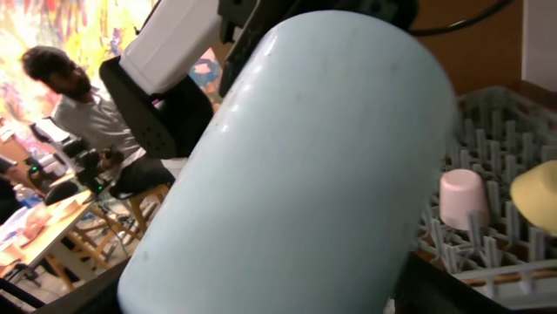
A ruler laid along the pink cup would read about 103 mm.
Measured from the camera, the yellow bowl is 378 mm away.
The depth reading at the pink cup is 454 mm.
